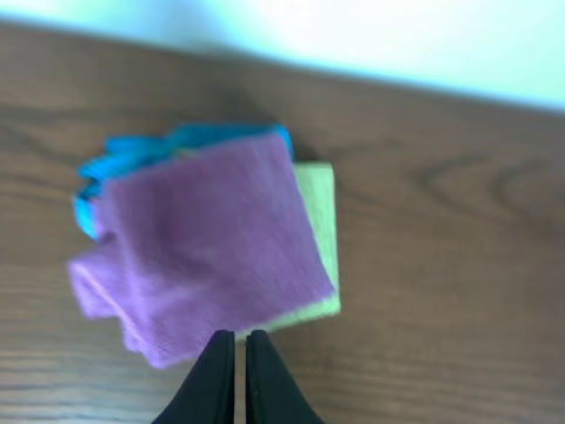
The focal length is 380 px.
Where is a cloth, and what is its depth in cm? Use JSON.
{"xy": [201, 264], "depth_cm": 24.9}
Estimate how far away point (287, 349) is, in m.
0.33
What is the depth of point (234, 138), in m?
0.32
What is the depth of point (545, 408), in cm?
37.1
